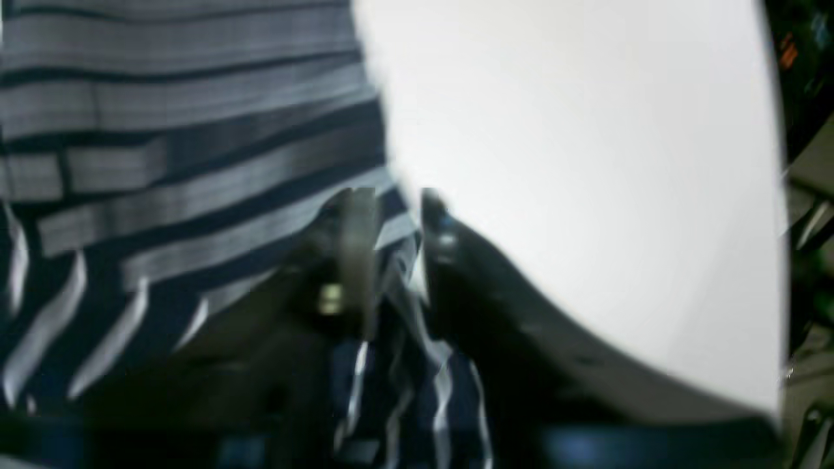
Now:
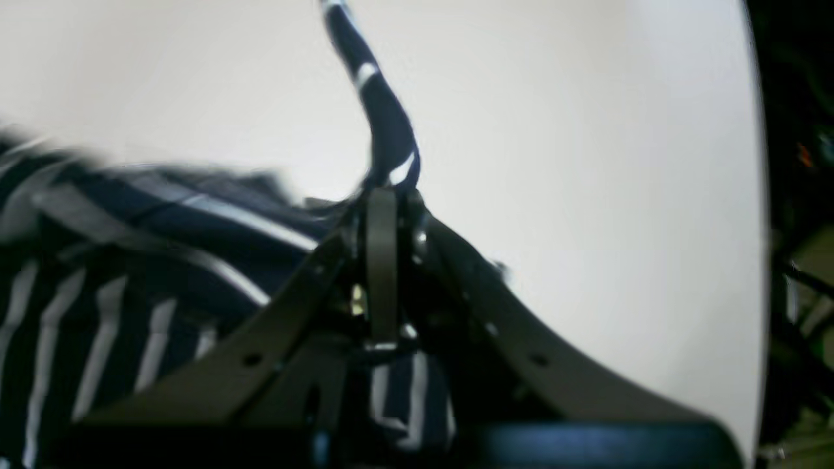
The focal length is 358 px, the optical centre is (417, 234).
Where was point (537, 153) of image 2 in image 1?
[499, 36]
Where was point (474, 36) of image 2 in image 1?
out of view
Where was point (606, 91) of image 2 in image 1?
out of view
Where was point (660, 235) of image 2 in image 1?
[662, 126]
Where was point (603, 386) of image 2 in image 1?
on the gripper
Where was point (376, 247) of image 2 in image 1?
moved
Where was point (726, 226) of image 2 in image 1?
[737, 107]
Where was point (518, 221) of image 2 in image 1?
[484, 129]
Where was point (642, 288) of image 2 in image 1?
[645, 195]
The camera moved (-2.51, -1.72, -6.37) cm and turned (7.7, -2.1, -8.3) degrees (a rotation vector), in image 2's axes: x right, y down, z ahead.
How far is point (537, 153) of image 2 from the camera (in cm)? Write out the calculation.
Same point in image 1: (499, 36)
Lens distortion: small
Corrected for the turn = (499, 36) rotated by (-7.7, 2.1, 8.3) degrees = (531, 107)
Parallax in y = 107 - 153 = -46 px
Pixels from centre = 107 - 234 = -127 px
Depth = (focal length × move down - pixels from centre × move ahead) / parallax = (358 × (-1.72) - (-127) × (-6.37)) / (-46) = (-615.76 - 808.99) / (-46) = -1424.75 / (-46) = 31.0 cm
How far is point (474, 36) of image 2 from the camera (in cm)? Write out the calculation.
Same point in image 1: out of view, so can't triangulate
Depth ≈ 31.1 cm
